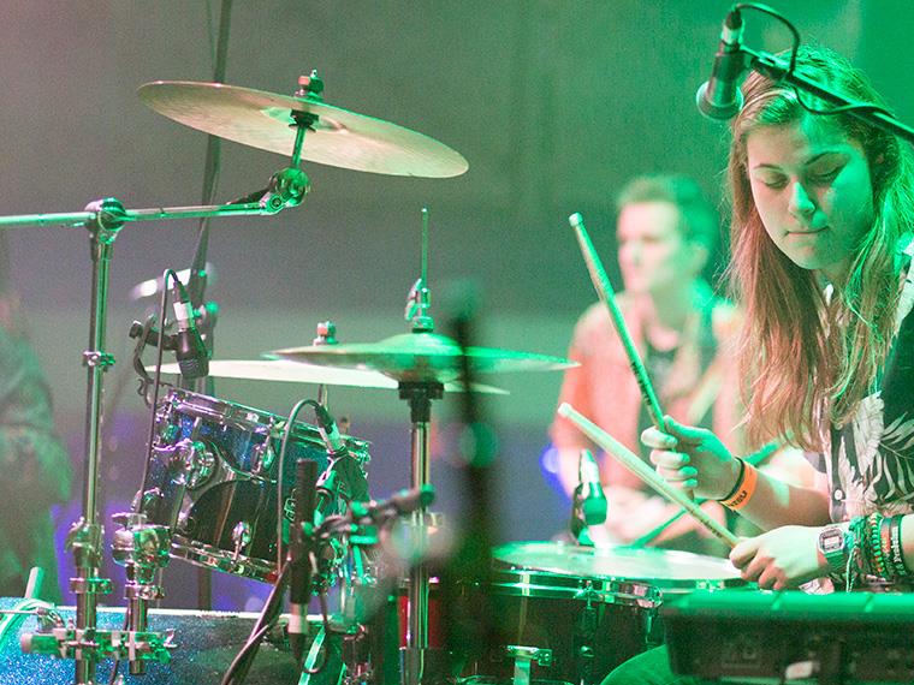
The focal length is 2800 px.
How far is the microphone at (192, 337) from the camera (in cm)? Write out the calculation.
Edge pixels: (187, 285), (193, 382)
True size across the line of sight ≈ 16.7 cm
Apparent size = √((193 - 187)² + (382 - 285)²) = 97 px
Distance = focal length · true size / apparent size = 2800 · 16.7 / 97 = 482.1 cm
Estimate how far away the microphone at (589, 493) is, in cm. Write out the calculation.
Edge pixels: (583, 450), (601, 524)
True size across the line of sight ≈ 13.7 cm
Apparent size = √((601 - 583)² + (524 - 450)²) = 76 px
Distance = focal length · true size / apparent size = 2800 · 13.7 / 76 = 504.7 cm
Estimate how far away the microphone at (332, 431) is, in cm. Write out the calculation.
Edge pixels: (317, 401), (339, 454)
True size across the line of sight ≈ 10.0 cm
Apparent size = √((339 - 317)² + (454 - 401)²) = 57 px
Distance = focal length · true size / apparent size = 2800 · 10.0 / 57 = 491.2 cm
